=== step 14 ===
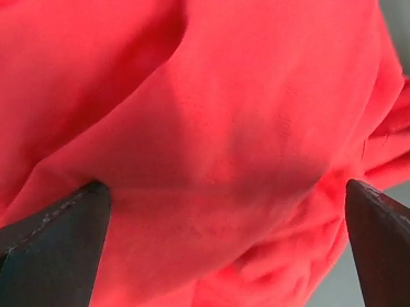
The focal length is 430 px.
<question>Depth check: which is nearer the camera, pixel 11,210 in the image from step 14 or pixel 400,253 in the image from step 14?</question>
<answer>pixel 400,253 in the image from step 14</answer>
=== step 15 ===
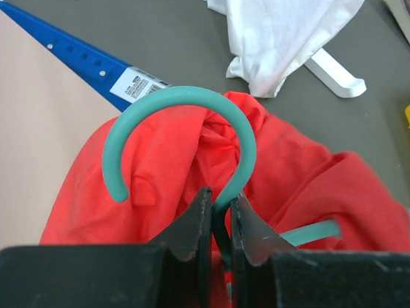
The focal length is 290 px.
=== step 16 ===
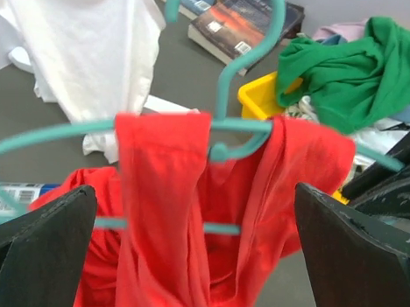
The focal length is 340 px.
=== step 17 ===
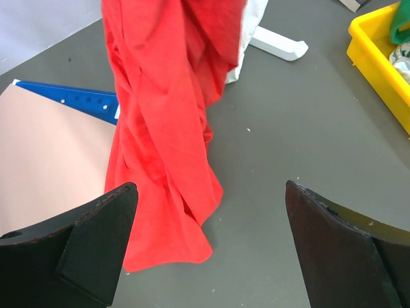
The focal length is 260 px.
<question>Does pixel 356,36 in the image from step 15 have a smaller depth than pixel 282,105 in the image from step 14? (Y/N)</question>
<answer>N</answer>
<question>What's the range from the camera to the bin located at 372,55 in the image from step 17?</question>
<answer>~37.1 centimetres</answer>
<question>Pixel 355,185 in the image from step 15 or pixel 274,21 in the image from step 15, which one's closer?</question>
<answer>pixel 355,185 in the image from step 15</answer>
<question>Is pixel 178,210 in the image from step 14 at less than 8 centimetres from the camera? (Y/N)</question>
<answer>N</answer>
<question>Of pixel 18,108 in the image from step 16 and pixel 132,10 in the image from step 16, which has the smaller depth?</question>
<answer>pixel 132,10 in the image from step 16</answer>
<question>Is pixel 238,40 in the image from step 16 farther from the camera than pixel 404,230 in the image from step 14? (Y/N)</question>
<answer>Y</answer>
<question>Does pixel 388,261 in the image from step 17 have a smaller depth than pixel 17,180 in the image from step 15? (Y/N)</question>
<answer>Y</answer>
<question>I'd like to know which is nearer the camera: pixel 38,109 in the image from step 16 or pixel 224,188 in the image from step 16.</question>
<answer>pixel 224,188 in the image from step 16</answer>
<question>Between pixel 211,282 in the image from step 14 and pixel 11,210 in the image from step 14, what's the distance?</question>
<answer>~8.5 centimetres</answer>
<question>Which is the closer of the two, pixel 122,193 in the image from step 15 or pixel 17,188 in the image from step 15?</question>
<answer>pixel 122,193 in the image from step 15</answer>
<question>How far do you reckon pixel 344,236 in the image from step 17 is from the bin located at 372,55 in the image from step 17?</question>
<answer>~39.4 centimetres</answer>
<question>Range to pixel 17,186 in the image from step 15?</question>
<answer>~32.0 centimetres</answer>
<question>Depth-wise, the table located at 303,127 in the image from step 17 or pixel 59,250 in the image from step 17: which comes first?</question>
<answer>pixel 59,250 in the image from step 17</answer>
